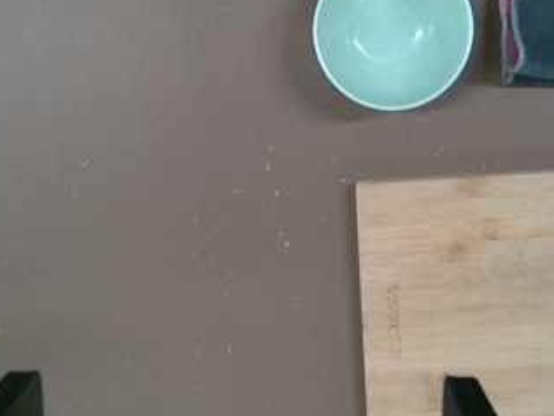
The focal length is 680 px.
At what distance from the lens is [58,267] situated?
609 millimetres

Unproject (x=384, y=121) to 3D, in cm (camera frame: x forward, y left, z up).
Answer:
(56.6, -9.1, 7.3)

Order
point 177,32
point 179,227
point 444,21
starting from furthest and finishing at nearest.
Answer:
point 179,227 > point 177,32 > point 444,21

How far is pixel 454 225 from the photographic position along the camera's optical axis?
0.568 meters

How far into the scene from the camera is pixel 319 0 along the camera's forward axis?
1.665ft

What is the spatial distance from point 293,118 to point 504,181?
0.183 metres

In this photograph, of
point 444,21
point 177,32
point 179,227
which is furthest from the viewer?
point 179,227

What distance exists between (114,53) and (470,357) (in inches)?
15.69

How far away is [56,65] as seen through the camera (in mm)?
571

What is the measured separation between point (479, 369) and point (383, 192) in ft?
0.579

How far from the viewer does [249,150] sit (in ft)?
1.895

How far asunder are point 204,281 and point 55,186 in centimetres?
15.3

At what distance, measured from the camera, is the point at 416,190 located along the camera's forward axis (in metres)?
0.564

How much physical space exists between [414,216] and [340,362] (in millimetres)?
148

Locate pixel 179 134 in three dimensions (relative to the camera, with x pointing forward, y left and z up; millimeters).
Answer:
(578, 83, 63)

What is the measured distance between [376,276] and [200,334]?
16.4 cm

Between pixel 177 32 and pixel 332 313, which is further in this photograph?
pixel 332 313

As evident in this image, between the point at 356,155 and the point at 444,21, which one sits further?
the point at 356,155

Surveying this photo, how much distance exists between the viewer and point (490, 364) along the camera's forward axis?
1.942 feet

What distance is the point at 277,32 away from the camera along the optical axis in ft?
1.821

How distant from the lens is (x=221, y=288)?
60.5 cm

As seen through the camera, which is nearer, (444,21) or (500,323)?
(444,21)

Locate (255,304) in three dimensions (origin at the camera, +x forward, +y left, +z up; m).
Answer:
(0.606, 0.019, -0.083)
